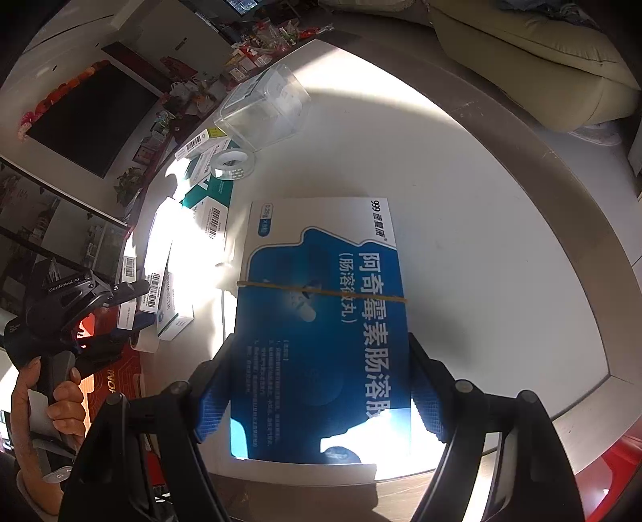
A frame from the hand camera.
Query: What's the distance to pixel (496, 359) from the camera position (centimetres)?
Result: Roughly 8.7 cm from the viewpoint.
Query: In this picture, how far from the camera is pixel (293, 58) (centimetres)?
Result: Pixel (293, 58) sits about 34.2 cm away.
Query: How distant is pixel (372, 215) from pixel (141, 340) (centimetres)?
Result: Best guess: 27.4 cm.
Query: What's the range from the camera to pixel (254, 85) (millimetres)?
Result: The depth is 180 mm.
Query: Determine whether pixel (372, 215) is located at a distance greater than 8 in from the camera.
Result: No
